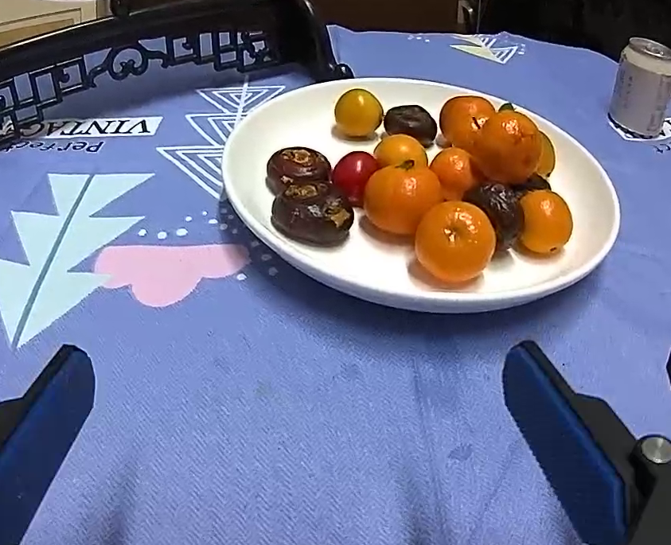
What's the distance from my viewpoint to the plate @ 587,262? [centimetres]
It's roughly 22.5 centimetres from the lens.
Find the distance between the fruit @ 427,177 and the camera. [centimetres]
26.3 centimetres or so.
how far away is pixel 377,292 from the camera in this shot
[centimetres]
The depth is 21.1 centimetres.
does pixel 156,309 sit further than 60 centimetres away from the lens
No
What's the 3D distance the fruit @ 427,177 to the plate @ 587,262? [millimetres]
99 millimetres
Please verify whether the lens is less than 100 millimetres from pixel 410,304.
No
